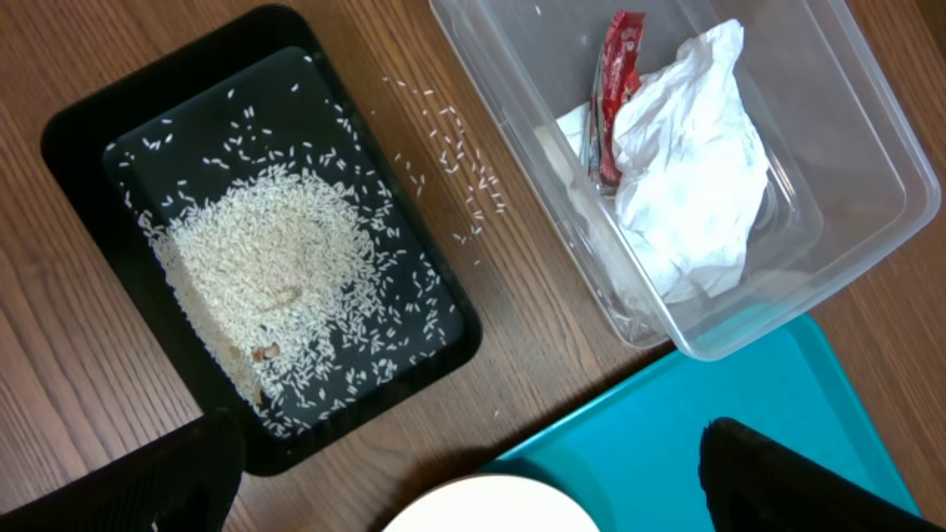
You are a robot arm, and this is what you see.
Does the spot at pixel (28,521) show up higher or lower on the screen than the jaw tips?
lower
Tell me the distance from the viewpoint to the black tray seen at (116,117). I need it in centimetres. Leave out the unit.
33
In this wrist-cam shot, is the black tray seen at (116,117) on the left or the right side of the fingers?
left
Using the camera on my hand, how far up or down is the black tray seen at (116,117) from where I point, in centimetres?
up by 2
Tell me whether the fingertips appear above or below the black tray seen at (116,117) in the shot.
below
